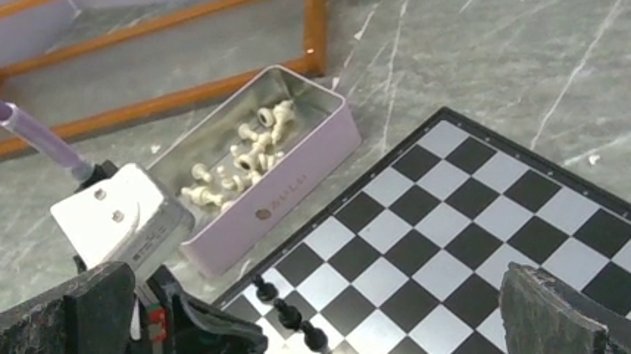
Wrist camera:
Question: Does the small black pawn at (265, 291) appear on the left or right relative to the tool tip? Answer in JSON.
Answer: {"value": "left"}

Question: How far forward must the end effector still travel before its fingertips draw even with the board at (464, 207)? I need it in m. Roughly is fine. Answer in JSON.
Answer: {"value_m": 0.23}

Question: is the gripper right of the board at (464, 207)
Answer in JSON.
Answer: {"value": false}

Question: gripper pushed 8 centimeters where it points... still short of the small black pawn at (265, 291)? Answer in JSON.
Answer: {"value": true}

